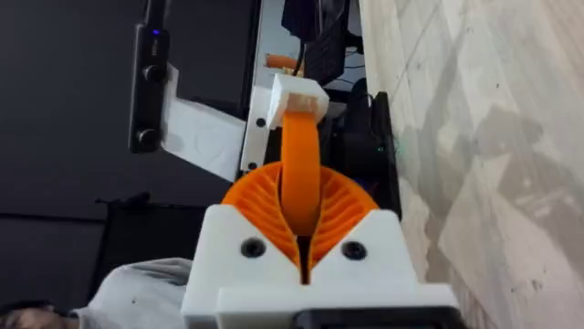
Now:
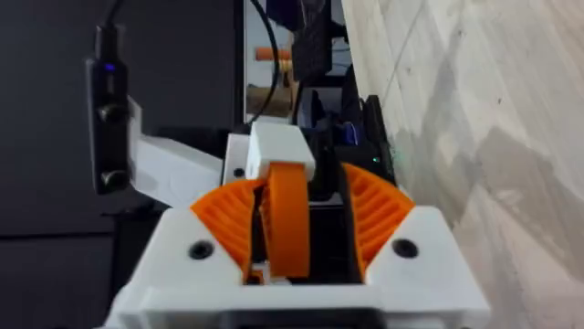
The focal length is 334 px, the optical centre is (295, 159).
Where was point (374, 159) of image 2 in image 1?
[379, 149]
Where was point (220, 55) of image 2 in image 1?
[231, 58]
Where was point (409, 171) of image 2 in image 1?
[410, 158]
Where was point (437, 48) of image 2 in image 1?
[446, 45]
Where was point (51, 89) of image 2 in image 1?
[63, 72]
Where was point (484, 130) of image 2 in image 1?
[482, 112]
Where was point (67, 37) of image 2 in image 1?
[84, 25]
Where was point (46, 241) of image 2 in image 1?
[37, 221]
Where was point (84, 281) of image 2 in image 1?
[71, 266]
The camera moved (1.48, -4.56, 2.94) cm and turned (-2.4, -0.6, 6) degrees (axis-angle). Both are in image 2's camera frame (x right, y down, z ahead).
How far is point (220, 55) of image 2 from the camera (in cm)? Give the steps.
In image 1: (231, 58)
Lens distortion: small
With the camera's turn undone = (231, 58) rotated by (2.4, 0.6, -6) degrees = (223, 50)
Shift in y = 50 - 55 = -5 px, too small to triangulate
Estimated depth ≈ 238.4 cm
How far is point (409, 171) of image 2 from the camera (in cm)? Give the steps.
In image 1: (410, 158)
Lens distortion: small
With the camera's turn undone = (410, 158) rotated by (2.4, 0.6, -6) degrees = (413, 132)
Shift in y = 132 - 171 = -39 px
Pixels from centre = 132 - 159 = -27 px
Depth = (focal length * move down - pixels from centre * move ahead) / shift = (334 * (-4.56) - (-27) * 2.94) / (-39) = (-1523.04 - (-79.38)) / (-39) = -1443.66 / (-39) = 37.0 cm
